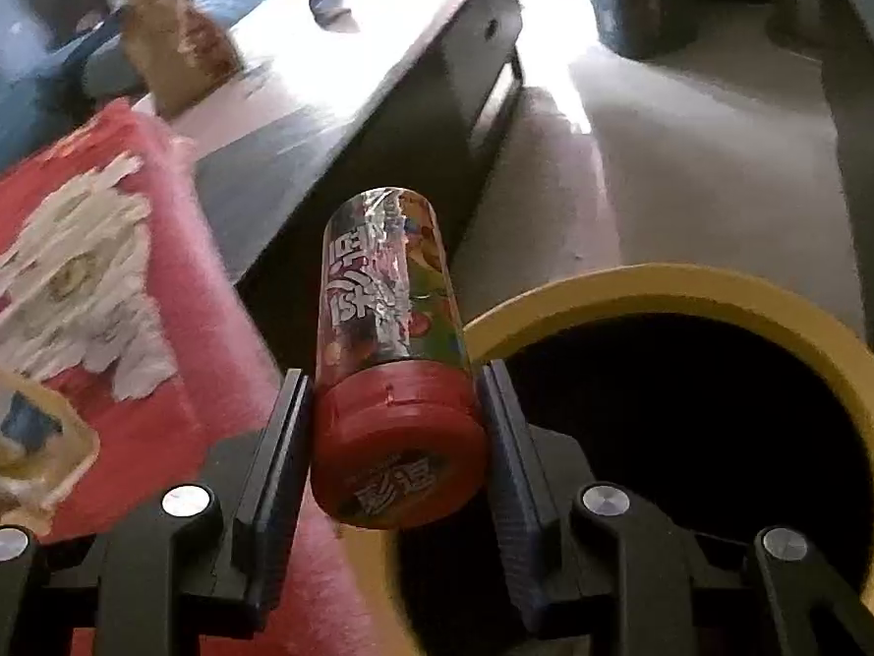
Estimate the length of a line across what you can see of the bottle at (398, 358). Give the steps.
True size ≈ 3.0 cm
Edges: (316, 355), (468, 361)
Apparent size = √((468 − 316)² + (361 − 355)²) = 152 px
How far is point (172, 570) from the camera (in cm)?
6.5
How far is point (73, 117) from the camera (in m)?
2.063
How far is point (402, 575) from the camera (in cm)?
25.2
